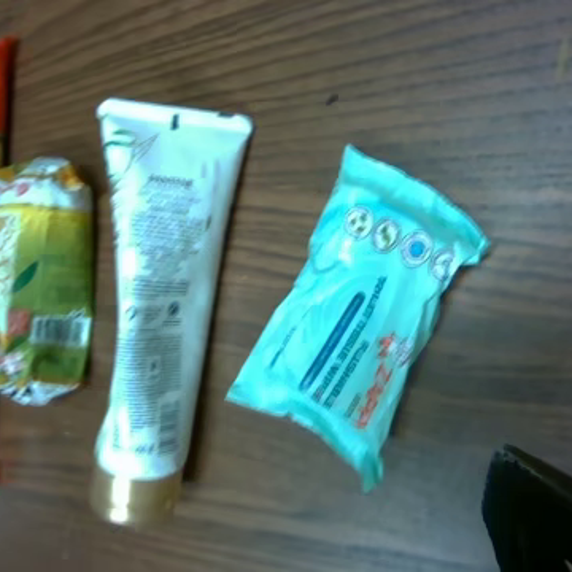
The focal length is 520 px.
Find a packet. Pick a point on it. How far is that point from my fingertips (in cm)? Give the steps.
Where the fingertips would meet: pixel (230, 473), depth ≈ 9.5 cm
Packet: pixel (393, 239), depth ≈ 21.2 cm
Ahead = object depth − fingertip depth = 21.2 − 9.5 = 11.7 cm
Right of the fingertips ≈ 6.6 cm
Down from the fingertips ≈ -5.3 cm
Straight-line distance = √(ahead² + right² + down²) = √(11.7² + 6.6² + (-5.3)²) = 14.4 cm
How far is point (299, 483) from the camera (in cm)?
26.3
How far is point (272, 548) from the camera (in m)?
0.270
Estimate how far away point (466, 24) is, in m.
0.222
